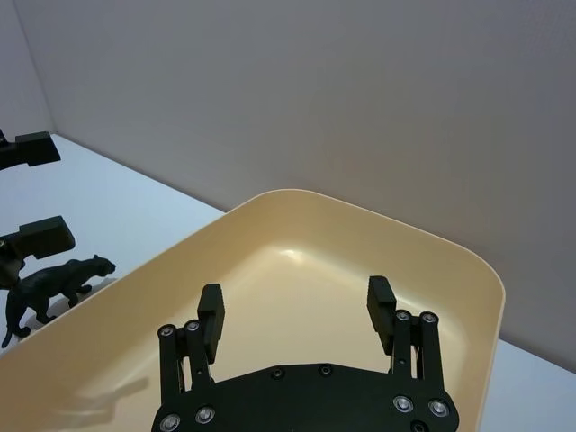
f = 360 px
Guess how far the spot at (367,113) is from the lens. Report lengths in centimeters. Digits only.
30.5
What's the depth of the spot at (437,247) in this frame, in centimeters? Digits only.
31.5
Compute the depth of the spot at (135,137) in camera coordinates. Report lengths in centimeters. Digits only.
55.2
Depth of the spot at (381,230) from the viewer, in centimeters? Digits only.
34.4
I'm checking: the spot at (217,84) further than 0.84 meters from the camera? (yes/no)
no
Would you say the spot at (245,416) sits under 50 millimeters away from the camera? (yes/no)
no
